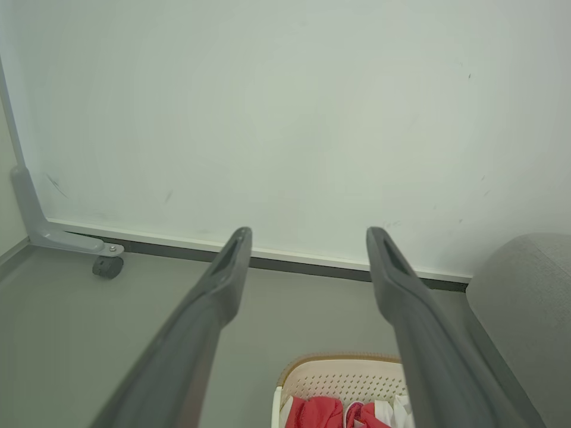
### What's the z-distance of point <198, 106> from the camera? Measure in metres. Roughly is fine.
0.62 m

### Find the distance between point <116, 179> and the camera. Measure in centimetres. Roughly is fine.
70 cm

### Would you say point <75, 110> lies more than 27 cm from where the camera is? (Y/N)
Y

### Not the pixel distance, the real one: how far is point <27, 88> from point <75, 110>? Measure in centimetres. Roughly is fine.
10 cm

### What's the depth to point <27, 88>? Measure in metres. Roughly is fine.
0.60 m

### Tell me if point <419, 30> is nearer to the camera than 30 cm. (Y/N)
N

